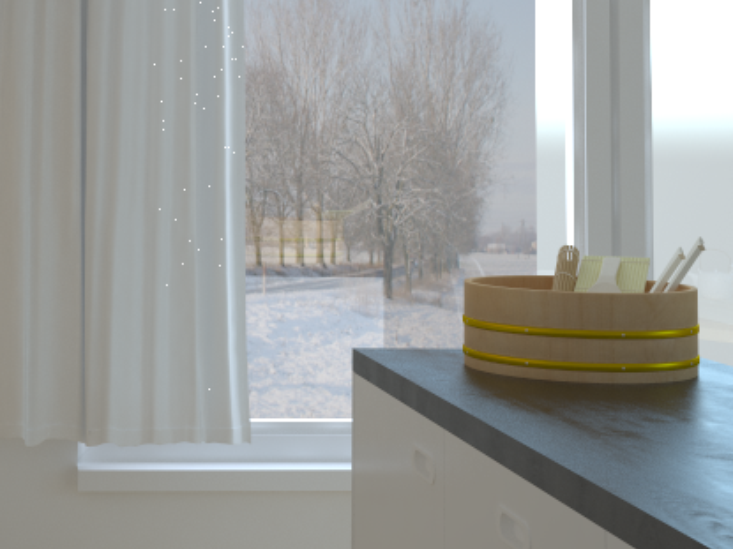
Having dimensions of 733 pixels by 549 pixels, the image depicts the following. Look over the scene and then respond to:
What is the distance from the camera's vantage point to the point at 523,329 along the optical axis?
2.56 m

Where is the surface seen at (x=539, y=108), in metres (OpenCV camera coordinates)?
(0.44, -0.43, 4.11)

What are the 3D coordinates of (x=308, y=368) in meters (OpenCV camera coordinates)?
(-0.15, 0.23, 4.02)

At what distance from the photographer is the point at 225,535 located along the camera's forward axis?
3.90m

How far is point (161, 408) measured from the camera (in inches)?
146

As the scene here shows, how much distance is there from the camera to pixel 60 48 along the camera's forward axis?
3661 mm

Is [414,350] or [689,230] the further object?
[689,230]

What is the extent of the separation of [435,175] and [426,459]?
1684 millimetres

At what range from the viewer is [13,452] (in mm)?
3776

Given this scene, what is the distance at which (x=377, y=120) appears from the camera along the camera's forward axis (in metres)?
4.01

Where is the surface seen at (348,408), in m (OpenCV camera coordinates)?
(-0.05, 0.33, 4.05)

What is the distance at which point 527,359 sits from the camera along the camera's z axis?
2.56 metres

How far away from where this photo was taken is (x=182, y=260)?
373 cm

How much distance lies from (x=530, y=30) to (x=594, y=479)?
97.3 inches

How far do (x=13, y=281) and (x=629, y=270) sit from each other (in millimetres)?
1497

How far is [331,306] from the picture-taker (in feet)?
13.2

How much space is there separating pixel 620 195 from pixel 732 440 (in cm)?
213

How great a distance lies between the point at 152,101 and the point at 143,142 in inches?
3.9

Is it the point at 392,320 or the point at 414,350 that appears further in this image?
the point at 392,320

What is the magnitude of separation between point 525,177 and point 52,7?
1295 millimetres
